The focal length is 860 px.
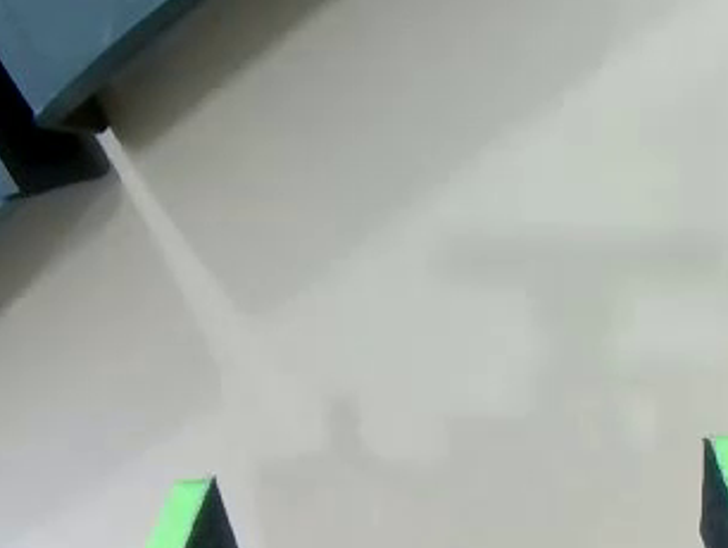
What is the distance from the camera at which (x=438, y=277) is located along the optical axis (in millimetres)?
250

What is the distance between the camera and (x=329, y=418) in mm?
256

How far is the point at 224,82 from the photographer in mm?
270

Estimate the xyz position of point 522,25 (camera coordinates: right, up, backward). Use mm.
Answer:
(46, 74, -247)

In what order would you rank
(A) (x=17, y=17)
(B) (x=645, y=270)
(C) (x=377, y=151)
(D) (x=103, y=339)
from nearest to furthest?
(A) (x=17, y=17) < (B) (x=645, y=270) < (C) (x=377, y=151) < (D) (x=103, y=339)

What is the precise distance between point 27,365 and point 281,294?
0.098 m

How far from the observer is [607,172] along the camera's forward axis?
9.40 inches

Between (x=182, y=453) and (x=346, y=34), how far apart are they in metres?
0.141

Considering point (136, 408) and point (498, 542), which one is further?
point (136, 408)

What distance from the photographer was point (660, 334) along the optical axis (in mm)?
233

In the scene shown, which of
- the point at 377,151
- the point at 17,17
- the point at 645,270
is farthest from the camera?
the point at 377,151

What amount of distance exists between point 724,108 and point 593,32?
45 mm

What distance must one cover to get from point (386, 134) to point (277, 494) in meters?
0.114

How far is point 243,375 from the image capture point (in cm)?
26.4

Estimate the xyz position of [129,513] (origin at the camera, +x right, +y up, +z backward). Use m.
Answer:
(-0.078, -0.079, -0.272)

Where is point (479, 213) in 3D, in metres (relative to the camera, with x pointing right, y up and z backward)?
(0.033, 0.017, -0.248)

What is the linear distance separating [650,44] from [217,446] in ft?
0.588

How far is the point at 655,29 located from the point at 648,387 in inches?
4.11

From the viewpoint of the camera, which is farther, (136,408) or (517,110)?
(136,408)

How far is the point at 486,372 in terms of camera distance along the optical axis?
0.803 feet

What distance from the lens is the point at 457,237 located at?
9.80 inches

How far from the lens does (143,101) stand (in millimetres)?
278

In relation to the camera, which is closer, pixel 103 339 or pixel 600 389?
pixel 600 389
